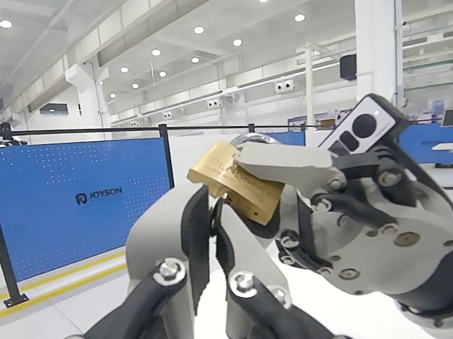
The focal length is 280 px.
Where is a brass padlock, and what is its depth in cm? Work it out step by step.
Pixel: (253, 198)
Edges: (202, 156), (275, 208)
Size in the image = √((275 - 202)² + (208 - 156)²) = 90 px
Physical size ≈ 4.4 cm
Depth = focal length · physical size / size in the image = 280 · 4.4 / 90 = 13.7 cm
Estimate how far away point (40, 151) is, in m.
1.882
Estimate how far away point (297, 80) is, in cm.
592.5
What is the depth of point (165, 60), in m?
6.630
